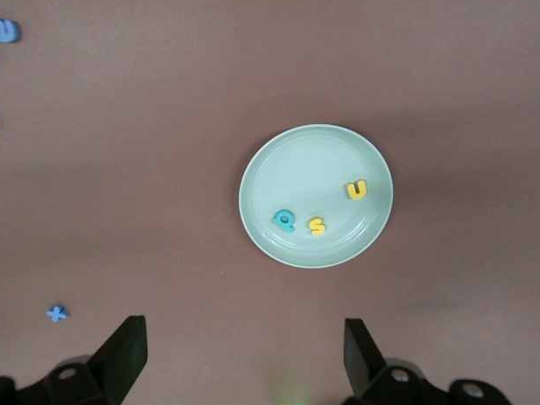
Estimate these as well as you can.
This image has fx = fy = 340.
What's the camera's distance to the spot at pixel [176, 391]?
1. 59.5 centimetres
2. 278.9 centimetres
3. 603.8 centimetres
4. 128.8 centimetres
1
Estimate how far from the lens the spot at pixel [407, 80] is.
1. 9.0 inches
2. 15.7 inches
2
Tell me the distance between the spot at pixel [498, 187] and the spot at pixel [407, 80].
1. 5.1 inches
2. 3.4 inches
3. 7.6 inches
3
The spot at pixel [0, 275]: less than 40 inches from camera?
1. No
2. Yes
2
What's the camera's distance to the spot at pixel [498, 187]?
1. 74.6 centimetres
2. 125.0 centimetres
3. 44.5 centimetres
3
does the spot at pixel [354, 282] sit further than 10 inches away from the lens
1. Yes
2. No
1
